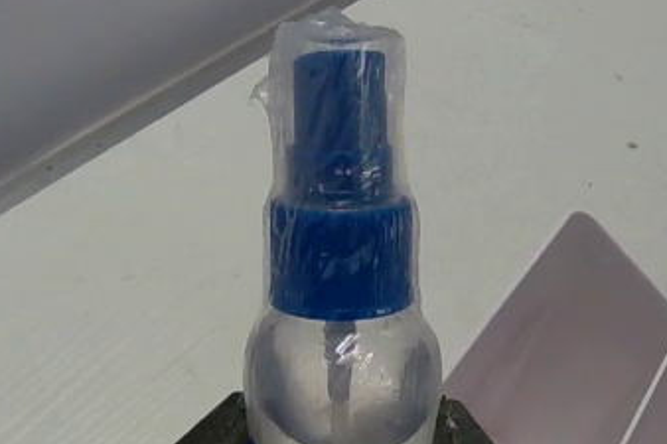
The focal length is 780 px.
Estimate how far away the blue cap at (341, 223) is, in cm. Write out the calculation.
True span: about 3.8 cm
Endpoints: (341, 50), (341, 318)
Span in the image = 318 - 50 = 268 px
Depth = focal length * true span / span in the image = 780 * 3.8 / 268 = 11.1 cm
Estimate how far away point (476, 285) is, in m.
0.397
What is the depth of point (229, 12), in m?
0.499
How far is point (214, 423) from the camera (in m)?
0.126
